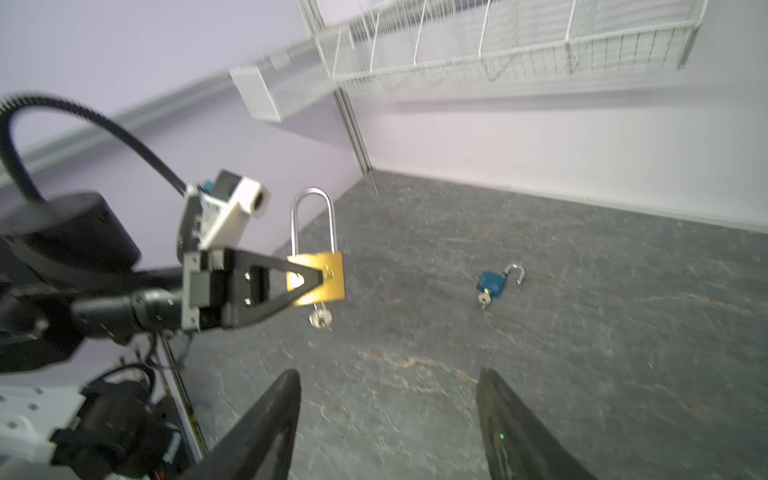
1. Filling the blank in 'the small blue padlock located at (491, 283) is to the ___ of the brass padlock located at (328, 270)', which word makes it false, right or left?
left
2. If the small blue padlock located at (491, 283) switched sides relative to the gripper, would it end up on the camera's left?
yes
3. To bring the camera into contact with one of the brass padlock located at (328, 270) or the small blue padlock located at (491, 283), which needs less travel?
the brass padlock
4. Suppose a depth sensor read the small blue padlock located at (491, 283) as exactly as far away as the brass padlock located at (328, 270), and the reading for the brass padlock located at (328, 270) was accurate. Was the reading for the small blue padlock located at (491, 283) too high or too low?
too low
